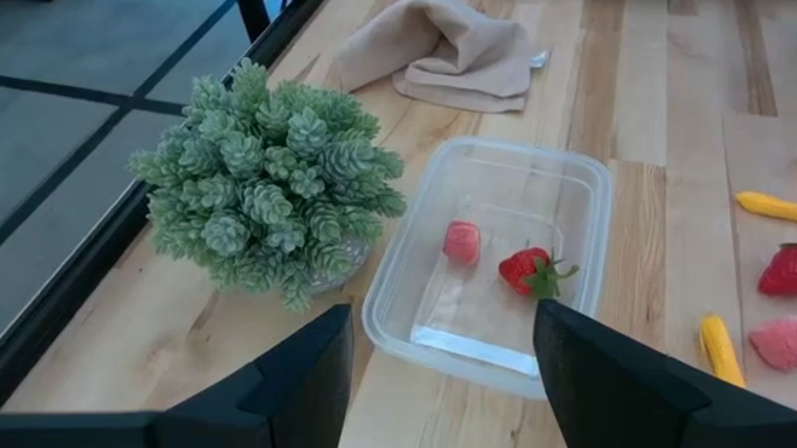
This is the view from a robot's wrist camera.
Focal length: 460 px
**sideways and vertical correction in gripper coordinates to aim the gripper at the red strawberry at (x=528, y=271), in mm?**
right by 73 millimeters, then down by 64 millimeters

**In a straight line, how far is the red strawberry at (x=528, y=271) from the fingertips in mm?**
200 millimeters

